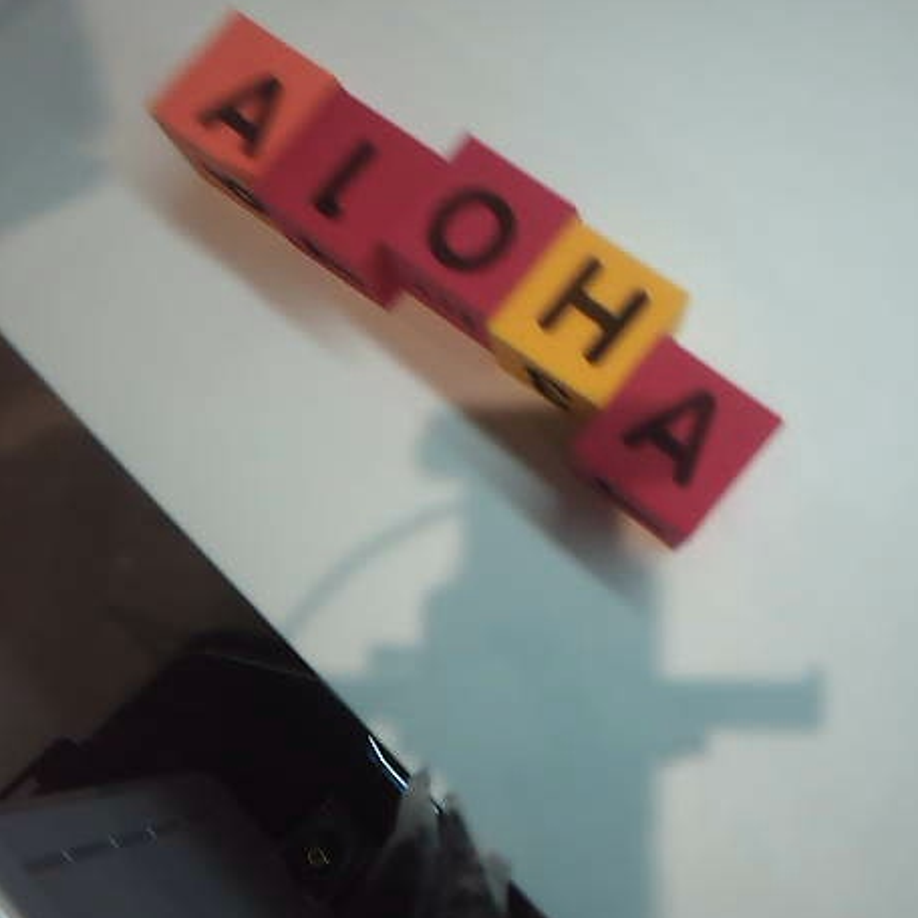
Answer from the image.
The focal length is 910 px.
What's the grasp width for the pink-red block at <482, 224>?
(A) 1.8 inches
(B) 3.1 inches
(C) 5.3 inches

(A)

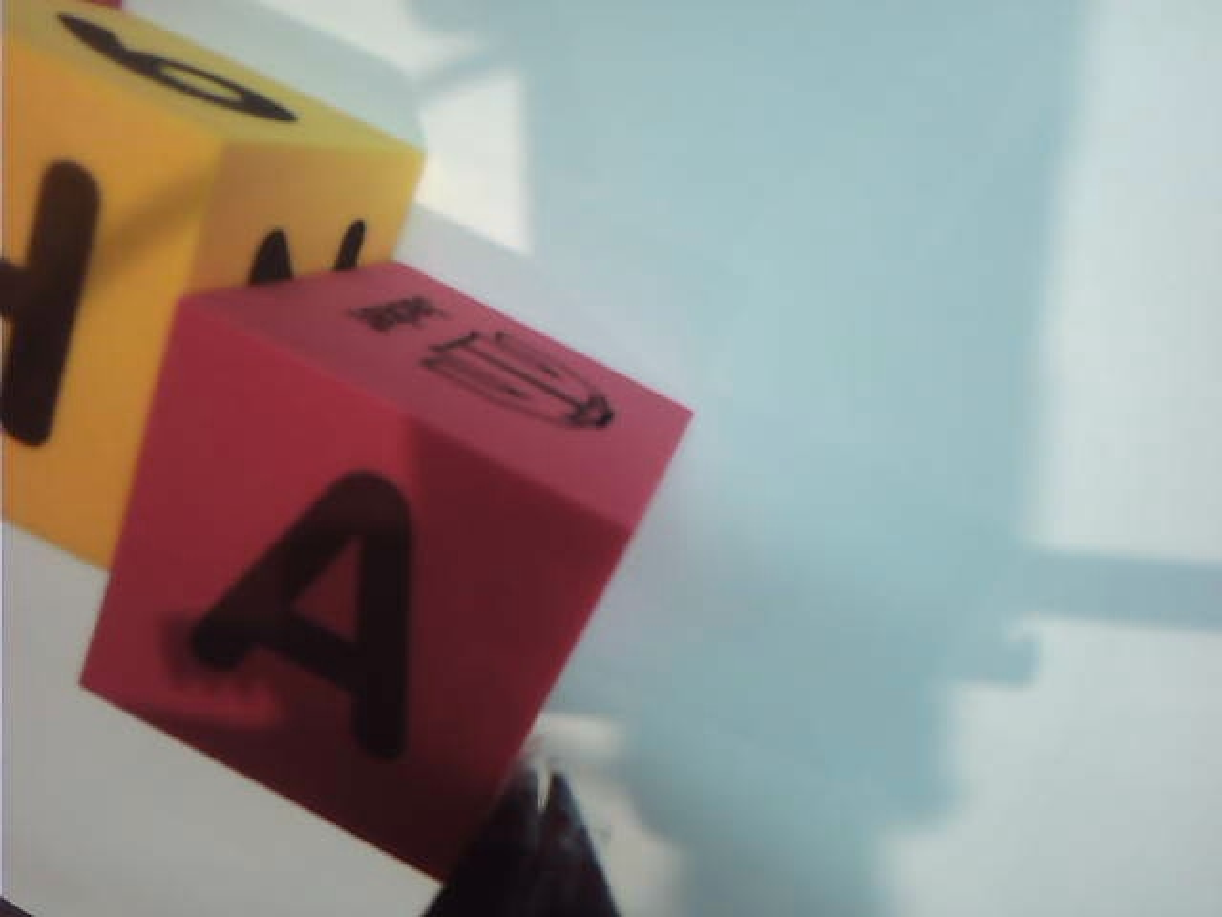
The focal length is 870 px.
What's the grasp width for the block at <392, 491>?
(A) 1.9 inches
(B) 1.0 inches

(A)

